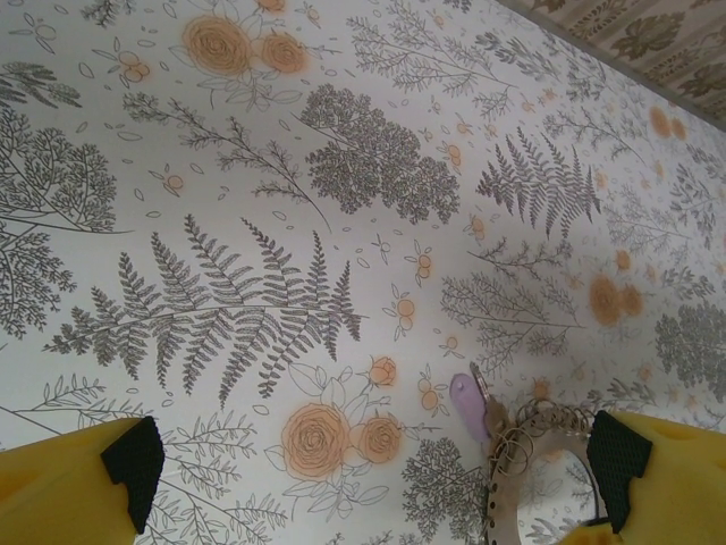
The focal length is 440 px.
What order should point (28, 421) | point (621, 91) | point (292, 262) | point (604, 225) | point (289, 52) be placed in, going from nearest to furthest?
point (28, 421) < point (292, 262) < point (289, 52) < point (604, 225) < point (621, 91)

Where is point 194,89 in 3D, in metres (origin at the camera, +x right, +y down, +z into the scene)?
(-0.099, -0.106, 0.252)

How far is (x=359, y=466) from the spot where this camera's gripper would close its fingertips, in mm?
178

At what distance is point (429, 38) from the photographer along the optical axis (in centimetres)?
35.4

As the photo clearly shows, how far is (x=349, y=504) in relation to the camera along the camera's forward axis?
0.809 feet

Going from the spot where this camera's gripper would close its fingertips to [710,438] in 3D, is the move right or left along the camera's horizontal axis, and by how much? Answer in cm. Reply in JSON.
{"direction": "right", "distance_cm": 5.7}

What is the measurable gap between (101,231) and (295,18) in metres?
0.190

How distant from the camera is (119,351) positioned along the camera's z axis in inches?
8.20

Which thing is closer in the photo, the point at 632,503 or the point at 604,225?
the point at 632,503

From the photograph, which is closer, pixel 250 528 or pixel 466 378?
pixel 250 528

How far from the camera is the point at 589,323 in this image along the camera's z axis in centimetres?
37.8

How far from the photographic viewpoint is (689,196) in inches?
20.14

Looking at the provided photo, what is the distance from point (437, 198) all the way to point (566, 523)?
0.256 m

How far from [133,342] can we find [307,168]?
0.140m

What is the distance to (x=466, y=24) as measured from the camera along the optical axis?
0.381 m

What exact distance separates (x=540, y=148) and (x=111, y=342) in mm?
363

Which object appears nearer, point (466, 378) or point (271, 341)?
point (271, 341)

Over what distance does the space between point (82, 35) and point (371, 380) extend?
246 millimetres

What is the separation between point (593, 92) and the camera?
457 millimetres

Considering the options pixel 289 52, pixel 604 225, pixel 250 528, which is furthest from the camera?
pixel 604 225

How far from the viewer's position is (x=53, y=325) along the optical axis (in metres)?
0.198

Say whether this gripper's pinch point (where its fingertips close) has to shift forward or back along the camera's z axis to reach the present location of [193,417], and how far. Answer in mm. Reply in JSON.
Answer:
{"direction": "forward", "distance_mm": 124}

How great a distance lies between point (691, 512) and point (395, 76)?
32.0 cm

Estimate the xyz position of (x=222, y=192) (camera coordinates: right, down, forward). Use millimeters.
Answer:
(-81, -45, 248)

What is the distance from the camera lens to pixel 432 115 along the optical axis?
1.109ft

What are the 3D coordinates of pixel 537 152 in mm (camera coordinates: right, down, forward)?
(151, -107, 391)

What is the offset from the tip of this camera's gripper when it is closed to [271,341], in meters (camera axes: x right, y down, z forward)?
(-0.054, 0.003, 0.151)
